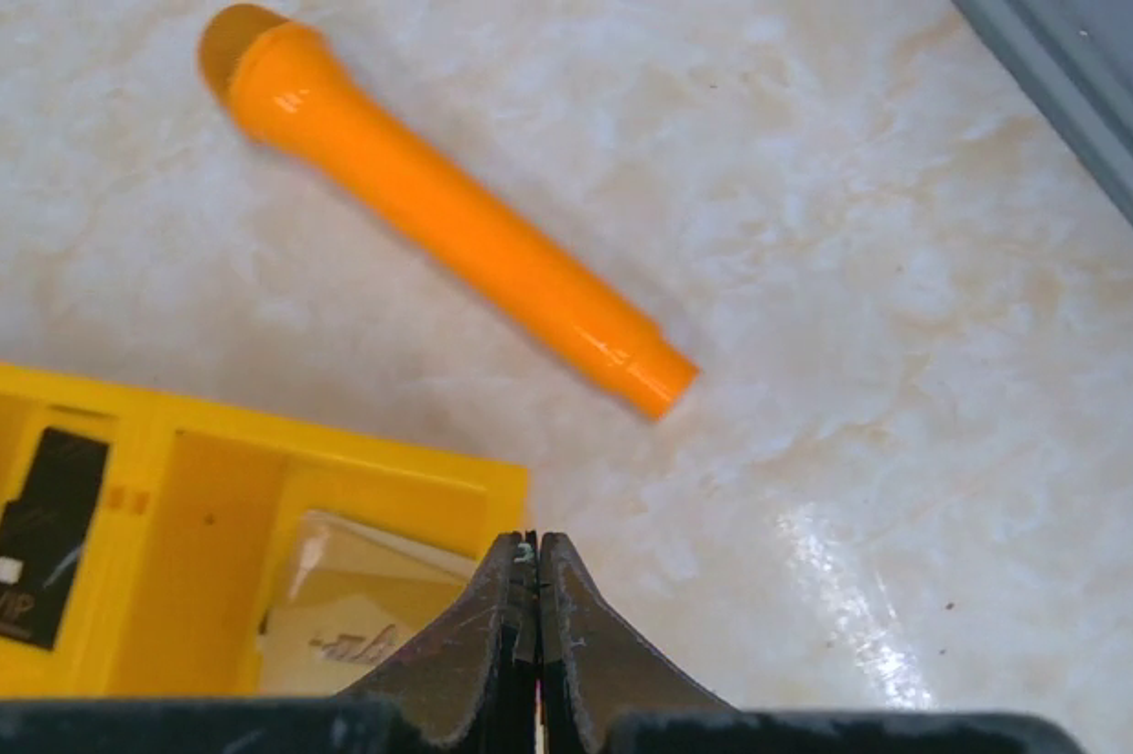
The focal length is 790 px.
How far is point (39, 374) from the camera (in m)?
0.248
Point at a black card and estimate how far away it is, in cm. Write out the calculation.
Position in the image: (39, 535)
Edges: (9, 637), (72, 433)
Apparent span = sqrt((72 - 9)^2 + (637 - 433)^2) = 214 px
Physical span: about 8.5 cm
Depth = focal length * physical span / apparent span = 790 * 8.5 / 214 = 31.4 cm
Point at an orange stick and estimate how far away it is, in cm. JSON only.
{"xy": [447, 215], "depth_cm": 28.9}
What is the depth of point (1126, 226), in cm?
29.1
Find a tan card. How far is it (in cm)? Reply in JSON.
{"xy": [348, 606], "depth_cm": 29.9}
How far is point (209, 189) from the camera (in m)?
0.340
